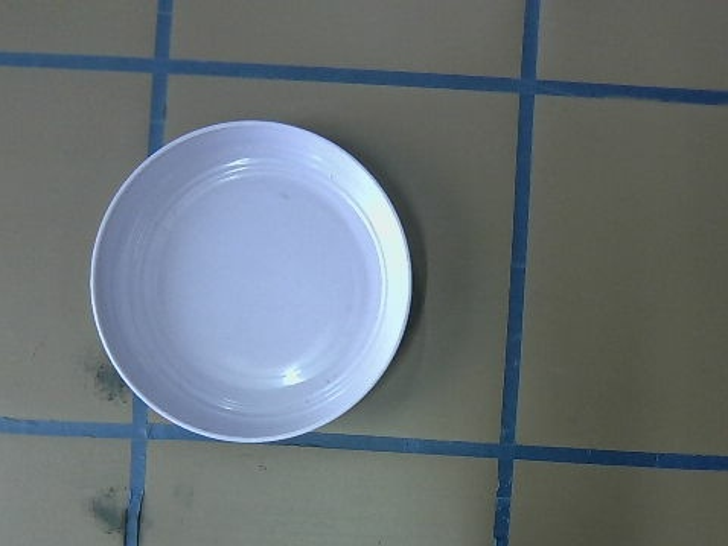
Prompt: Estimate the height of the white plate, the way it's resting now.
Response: Its top is 22 millimetres up.

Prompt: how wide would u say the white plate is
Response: It's about 197 millimetres across.

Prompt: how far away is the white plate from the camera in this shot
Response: 455 millimetres from the camera.

